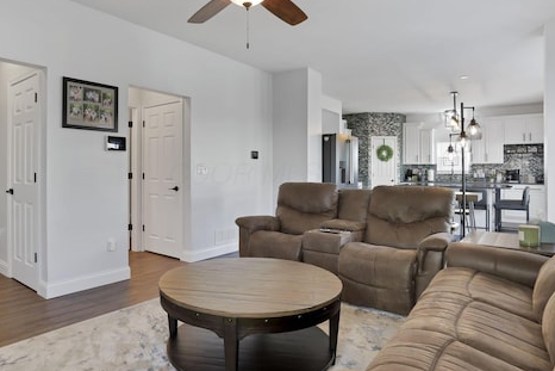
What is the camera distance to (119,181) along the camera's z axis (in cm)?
385

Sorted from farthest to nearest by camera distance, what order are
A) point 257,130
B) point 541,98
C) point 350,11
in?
point 541,98 → point 257,130 → point 350,11

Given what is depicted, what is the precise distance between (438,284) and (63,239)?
3.01 metres

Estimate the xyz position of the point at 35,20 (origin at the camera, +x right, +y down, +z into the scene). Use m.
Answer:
(-2.02, -1.37, 3.08)

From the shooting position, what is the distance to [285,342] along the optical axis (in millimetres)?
2333

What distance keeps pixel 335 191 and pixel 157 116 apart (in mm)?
2484

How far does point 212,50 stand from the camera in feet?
15.9

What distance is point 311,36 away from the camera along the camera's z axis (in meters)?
4.36

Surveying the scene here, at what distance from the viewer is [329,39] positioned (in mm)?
4494

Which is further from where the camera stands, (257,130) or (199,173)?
(257,130)

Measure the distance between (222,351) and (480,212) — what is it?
7731 mm

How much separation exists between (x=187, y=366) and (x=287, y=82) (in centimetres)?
461

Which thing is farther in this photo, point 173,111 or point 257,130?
point 257,130

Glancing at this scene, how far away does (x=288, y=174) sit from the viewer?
5924 millimetres

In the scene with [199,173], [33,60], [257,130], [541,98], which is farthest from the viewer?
[541,98]

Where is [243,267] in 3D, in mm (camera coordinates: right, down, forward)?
(-231, 541, 2615)

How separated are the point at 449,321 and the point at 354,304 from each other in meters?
1.69

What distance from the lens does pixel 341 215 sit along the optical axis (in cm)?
414

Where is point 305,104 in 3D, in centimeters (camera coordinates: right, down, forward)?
(39, -118, 573)

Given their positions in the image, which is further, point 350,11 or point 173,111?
point 173,111

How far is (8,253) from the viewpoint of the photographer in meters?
3.89

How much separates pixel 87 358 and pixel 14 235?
87.7 inches

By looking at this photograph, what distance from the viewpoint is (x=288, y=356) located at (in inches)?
86.5
